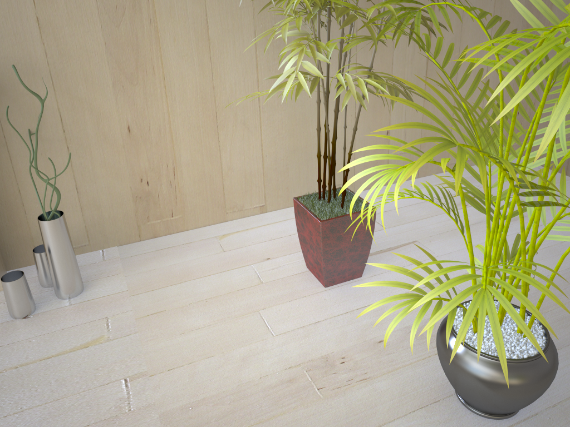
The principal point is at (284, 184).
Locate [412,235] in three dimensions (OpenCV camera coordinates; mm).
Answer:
(496, 201, 1921)

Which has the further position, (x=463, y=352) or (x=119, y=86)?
(x=119, y=86)

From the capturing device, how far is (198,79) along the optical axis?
183 cm

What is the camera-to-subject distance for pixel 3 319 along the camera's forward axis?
1.54 m

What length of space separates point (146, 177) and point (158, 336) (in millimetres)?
668

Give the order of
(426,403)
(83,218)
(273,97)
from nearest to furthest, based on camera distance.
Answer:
1. (426,403)
2. (83,218)
3. (273,97)

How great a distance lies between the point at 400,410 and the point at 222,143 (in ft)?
3.87

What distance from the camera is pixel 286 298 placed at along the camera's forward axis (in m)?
1.58

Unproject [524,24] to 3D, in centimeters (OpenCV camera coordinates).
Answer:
(115, -77, 237)

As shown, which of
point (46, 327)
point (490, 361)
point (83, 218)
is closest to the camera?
point (490, 361)

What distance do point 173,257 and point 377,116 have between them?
108 cm

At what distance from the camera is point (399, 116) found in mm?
2267

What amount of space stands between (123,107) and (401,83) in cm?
98

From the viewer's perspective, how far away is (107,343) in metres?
1.42

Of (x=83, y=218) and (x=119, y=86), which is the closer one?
(x=119, y=86)

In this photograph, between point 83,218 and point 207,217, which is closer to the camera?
point 83,218

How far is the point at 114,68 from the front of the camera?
5.60 ft

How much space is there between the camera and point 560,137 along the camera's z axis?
0.95 m

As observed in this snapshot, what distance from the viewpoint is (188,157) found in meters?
1.93

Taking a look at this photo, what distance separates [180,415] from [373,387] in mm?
477

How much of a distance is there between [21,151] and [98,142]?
25 cm

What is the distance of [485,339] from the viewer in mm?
1072

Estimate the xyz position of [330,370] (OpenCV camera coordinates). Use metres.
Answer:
(0.12, 0.49, 1.29)
